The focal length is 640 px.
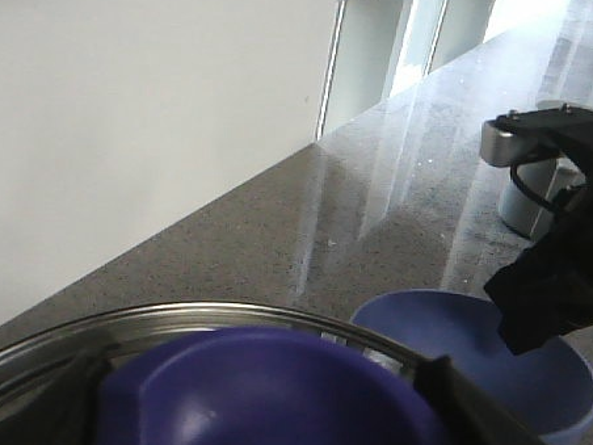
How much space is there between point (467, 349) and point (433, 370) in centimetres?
36.7

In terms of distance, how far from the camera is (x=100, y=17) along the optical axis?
0.428m

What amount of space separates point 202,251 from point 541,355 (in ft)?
0.930

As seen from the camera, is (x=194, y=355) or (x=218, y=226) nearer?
(x=194, y=355)

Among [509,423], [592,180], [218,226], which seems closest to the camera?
[509,423]

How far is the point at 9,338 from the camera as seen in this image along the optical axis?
44.7 centimetres

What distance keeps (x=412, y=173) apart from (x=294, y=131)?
5.78 inches

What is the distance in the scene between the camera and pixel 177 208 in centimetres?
60.3

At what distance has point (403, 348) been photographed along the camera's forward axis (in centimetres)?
19.5

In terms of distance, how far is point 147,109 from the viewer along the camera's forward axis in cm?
50.7

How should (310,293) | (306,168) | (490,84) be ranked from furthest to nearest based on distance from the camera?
(490,84)
(306,168)
(310,293)

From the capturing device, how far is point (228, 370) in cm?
10.5

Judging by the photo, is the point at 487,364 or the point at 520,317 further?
the point at 487,364

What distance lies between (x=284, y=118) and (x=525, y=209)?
27.1 cm

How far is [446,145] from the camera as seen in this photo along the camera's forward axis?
2.802ft

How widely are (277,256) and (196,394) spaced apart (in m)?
0.479

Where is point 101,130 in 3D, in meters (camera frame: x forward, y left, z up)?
(0.471, 0.144, 0.068)

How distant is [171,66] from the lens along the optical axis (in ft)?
1.679

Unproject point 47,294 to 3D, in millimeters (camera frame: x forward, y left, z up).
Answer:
(490, 191, -55)

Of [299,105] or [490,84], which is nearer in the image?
[299,105]

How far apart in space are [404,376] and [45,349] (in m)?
0.098

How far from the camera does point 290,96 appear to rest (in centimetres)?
71.0

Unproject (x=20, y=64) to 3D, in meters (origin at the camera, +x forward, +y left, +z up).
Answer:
(0.387, 0.168, 0.096)
